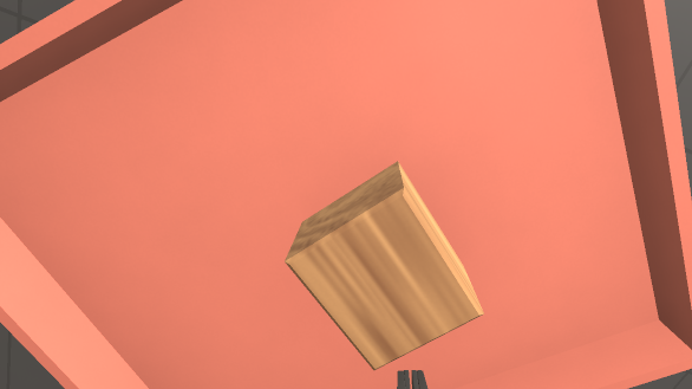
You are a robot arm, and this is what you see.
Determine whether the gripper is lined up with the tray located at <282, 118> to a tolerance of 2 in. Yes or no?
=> No.
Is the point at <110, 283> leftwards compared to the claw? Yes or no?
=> Yes.
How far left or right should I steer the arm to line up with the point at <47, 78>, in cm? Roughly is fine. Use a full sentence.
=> Seen from the wrist camera, the point at <47, 78> is offset from the fingertips by 12 cm to the left.
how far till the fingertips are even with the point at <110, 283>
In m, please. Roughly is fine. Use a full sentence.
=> Along the tool axis, the point at <110, 283> sits beyond the tool tip by 0.02 m.
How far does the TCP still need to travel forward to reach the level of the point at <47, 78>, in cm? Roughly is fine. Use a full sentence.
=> Projected onto the approach axis, the distance from the fingertips to the point at <47, 78> comes to 2 cm.
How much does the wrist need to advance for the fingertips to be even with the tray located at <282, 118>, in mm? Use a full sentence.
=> The axial distance from the jaws to the tray located at <282, 118> is 24 mm.
